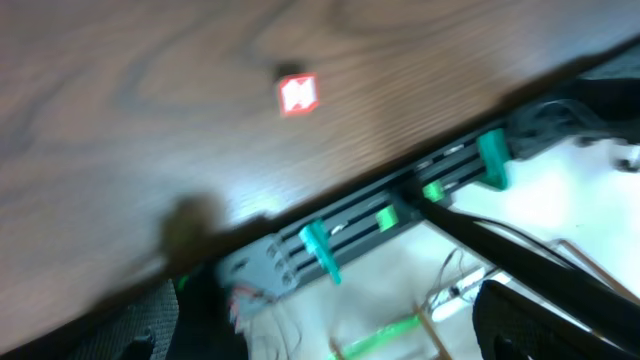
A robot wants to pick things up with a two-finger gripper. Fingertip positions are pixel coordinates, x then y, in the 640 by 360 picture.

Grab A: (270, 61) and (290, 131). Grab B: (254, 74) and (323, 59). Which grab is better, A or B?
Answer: A

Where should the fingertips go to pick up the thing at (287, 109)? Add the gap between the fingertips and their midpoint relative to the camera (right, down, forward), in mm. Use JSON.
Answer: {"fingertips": [[265, 99], [317, 91]], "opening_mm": 51, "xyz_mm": [-30, -82, 315]}

